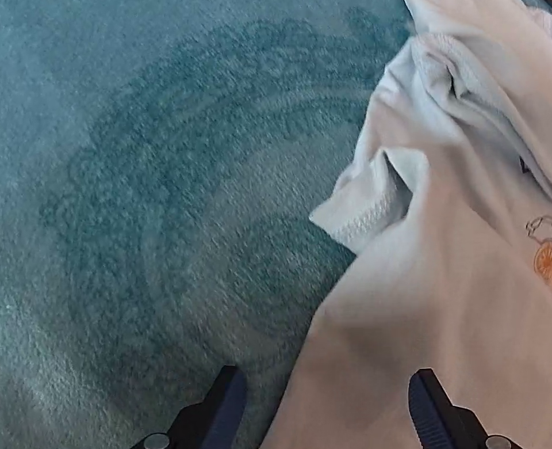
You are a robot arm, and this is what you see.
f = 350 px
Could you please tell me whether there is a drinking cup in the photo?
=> No, there isn't one.
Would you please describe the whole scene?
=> A crumpled, pale piece of clothing or fabric lies on a soft teal surface with a faint embossed pattern. A small printed design, partly orange, shows on the pale fabric near the right edge. Two dark gripper fingers reach in from the bottom of the view.
Taking depth into account, what's the distance between the spot at (462, 291) and the teal plush blanket at (59, 163)? Roughly is fine. Answer in a sentence.
=> In the real scene, the spot at (462, 291) and the teal plush blanket at (59, 163) are separated by 0.16 m, point to point.
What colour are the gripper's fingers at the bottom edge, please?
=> The gripper's fingers are black.
Is the camera more than 0.2 m away from the surface at (115, 377)? (yes/no)
=> no
